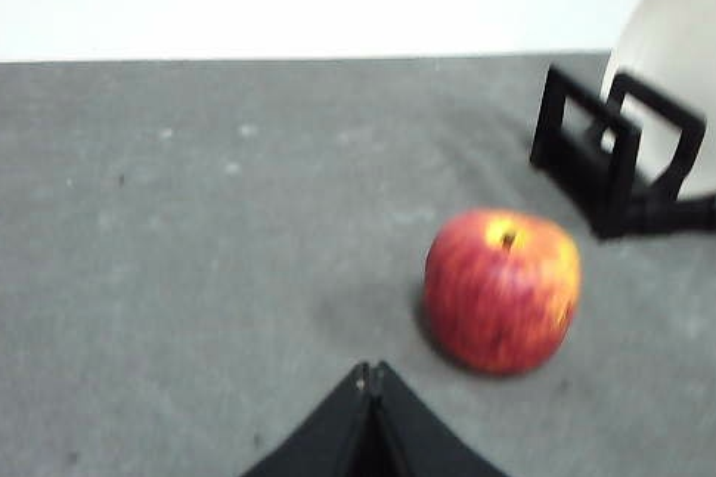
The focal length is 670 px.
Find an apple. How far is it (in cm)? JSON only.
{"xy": [502, 269], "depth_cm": 29.6}
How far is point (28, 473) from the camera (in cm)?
26.6
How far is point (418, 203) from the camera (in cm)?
47.2
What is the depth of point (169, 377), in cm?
31.5
